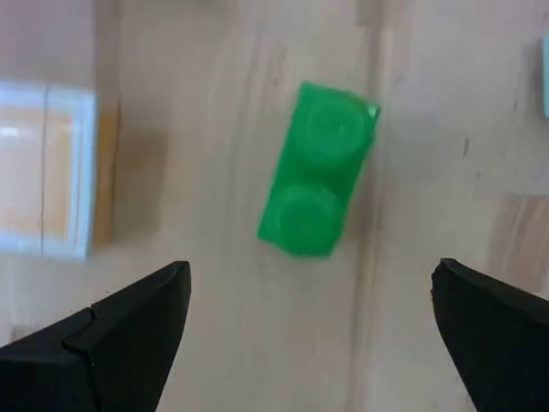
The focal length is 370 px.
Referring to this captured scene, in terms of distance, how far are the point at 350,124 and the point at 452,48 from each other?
67 millimetres

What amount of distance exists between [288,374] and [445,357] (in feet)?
0.241

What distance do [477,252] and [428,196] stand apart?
0.034 meters

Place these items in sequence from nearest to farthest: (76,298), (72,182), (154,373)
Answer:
(154,373)
(72,182)
(76,298)

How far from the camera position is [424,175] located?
15.8 cm

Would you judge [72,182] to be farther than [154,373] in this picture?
Yes

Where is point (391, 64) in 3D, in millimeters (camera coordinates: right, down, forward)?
(48, -58, 152)

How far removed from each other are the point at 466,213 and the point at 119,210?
15.3 centimetres

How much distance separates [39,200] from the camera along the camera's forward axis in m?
0.147

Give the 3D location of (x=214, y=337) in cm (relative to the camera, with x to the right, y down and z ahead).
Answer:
(-2.8, 6.2, 17.4)

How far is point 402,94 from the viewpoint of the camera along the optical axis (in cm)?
15.4

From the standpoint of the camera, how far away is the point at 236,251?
0.167 meters

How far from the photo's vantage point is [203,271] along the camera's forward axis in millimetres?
169

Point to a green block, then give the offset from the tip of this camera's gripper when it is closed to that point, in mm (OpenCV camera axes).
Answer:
(316, 168), offset (3, -33, 15)

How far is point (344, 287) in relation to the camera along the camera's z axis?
0.548 ft

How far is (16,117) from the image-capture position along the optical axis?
14.3cm

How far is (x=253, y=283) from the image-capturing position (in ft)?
0.554

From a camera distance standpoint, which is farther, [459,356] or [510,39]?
[510,39]
